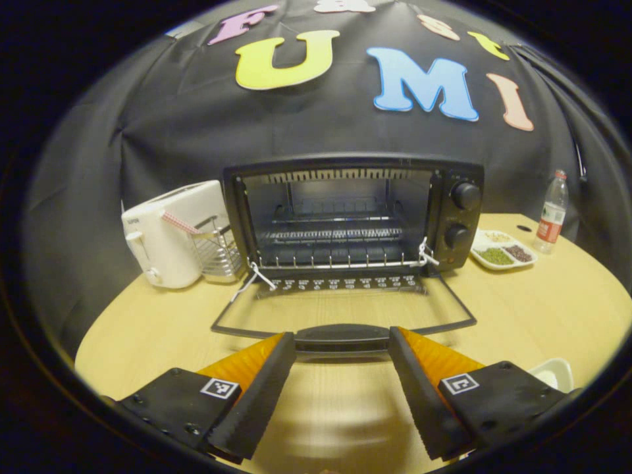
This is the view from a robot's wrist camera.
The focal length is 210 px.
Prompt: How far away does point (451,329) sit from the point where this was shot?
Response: ~7.5 in

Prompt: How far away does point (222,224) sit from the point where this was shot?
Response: ~15.6 in

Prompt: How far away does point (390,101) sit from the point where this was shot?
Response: ~17.7 in

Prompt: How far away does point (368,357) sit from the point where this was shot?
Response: ~7.2 in

